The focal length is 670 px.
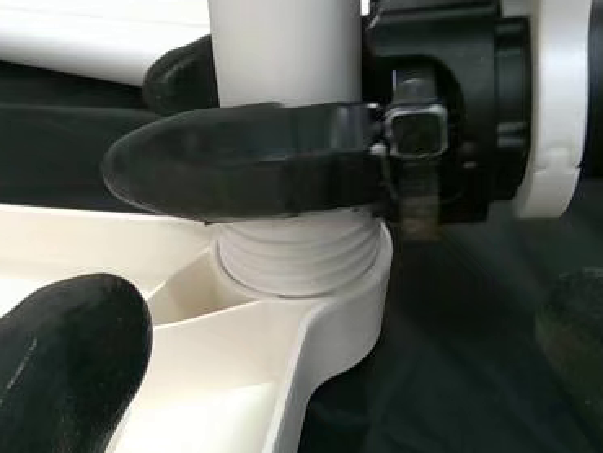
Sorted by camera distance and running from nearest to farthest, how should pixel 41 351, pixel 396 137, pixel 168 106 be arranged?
pixel 41 351, pixel 396 137, pixel 168 106

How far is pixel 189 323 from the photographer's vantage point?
18.6 centimetres

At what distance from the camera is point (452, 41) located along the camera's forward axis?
0.144 metres

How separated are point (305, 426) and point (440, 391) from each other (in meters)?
0.043

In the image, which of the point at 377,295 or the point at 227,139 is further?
the point at 377,295

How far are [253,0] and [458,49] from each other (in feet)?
0.151

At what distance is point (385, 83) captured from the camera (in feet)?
0.507

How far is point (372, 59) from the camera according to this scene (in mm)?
153

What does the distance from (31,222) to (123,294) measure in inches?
5.61

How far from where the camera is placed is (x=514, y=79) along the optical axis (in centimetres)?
14.3

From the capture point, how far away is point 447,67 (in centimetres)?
14.5

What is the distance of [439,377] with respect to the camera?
207 mm

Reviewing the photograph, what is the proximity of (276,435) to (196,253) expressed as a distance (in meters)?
0.077

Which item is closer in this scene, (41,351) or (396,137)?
(41,351)

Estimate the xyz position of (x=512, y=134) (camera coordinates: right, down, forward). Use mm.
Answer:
(46, -20, 145)

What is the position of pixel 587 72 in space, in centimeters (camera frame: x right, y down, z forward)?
(6.0, -3.2, 14.0)

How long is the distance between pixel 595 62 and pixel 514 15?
2.0cm

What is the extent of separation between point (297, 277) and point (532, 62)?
0.261 ft

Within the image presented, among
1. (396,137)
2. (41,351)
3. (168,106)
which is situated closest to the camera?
(41,351)

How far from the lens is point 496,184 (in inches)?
6.03

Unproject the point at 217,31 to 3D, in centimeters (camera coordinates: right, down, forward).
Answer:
(-2.0, -4.6, 15.7)

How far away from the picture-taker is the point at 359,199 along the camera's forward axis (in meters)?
0.148

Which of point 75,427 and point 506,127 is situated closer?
point 75,427
